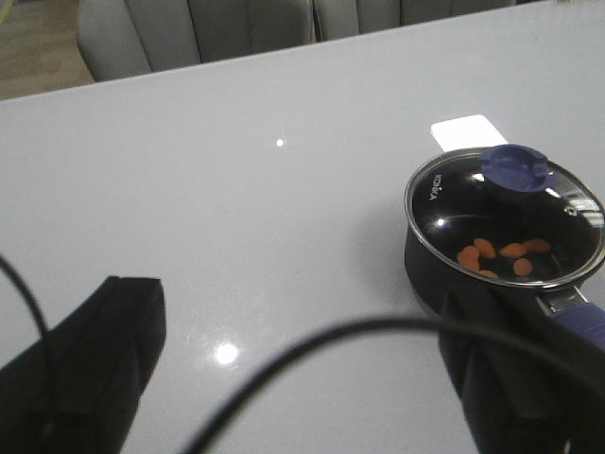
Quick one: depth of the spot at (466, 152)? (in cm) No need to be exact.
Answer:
48 cm.
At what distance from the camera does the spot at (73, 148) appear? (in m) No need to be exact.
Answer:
0.68 m from the camera.
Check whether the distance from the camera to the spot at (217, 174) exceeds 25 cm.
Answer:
yes
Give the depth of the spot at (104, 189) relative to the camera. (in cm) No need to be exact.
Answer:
That's 61 cm.
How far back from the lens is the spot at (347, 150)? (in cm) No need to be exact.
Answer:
The depth is 64 cm.
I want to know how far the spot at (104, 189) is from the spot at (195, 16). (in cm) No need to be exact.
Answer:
Looks like 57 cm.
